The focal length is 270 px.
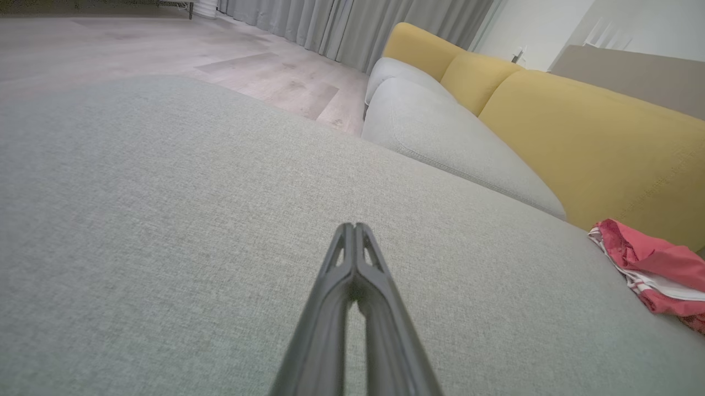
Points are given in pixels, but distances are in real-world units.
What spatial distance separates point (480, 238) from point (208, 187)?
27.8cm

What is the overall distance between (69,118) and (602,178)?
3.462 ft

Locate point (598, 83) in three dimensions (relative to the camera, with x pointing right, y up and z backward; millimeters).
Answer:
(1157, 543, -1235)

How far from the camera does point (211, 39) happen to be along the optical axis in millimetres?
2087

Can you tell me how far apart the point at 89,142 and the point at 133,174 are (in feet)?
0.197

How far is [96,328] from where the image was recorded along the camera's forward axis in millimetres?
123

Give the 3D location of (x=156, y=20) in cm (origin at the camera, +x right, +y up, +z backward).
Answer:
(-144.3, 131.1, -195.7)

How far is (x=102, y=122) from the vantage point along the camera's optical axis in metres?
0.245

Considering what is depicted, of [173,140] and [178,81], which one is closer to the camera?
[173,140]

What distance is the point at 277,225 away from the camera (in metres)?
0.212

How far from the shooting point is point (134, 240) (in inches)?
6.41

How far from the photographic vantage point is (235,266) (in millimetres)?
173

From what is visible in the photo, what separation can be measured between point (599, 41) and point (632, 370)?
6.433 ft

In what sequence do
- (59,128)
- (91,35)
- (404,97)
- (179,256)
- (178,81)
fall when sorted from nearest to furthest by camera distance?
(179,256)
(59,128)
(178,81)
(404,97)
(91,35)

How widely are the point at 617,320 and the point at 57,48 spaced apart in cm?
192.9

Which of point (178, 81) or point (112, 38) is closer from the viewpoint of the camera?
point (178, 81)

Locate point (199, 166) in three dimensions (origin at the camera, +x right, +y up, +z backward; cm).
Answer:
(-13.4, 2.8, -23.6)

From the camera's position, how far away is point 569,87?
3.321 feet

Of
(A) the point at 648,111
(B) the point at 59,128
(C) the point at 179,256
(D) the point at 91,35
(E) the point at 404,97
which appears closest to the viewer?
(C) the point at 179,256

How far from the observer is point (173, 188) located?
0.205m

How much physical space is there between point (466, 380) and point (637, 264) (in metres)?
0.389

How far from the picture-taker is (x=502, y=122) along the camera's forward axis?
1320 mm

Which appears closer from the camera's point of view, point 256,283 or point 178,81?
point 256,283
